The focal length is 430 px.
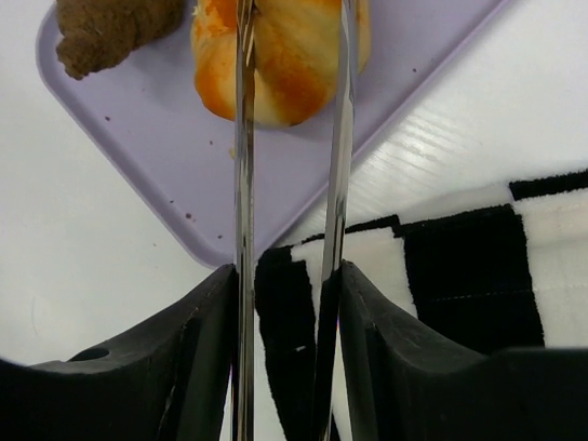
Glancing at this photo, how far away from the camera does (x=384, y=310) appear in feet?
0.317

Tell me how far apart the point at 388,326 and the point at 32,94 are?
326mm

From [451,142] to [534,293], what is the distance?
0.274 feet

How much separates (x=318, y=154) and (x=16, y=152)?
9.40 inches

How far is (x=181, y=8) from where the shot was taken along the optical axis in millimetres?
243

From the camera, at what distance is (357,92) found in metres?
0.222

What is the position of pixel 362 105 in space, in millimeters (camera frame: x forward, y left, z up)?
(226, -37, 61)

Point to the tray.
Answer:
[162, 147]

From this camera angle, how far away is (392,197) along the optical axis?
8.98 inches

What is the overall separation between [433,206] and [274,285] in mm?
94

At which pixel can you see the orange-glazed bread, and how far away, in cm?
(285, 39), 18.1 cm

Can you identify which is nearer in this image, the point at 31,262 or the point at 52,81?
the point at 52,81

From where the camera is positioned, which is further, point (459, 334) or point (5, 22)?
point (5, 22)

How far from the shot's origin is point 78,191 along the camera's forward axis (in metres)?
0.306

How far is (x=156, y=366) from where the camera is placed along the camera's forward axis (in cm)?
6.7

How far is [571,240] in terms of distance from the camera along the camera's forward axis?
185 mm

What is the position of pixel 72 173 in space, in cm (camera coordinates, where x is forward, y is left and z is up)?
(30.6, 15.7, 3.4)

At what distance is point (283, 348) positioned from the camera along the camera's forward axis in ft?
0.789
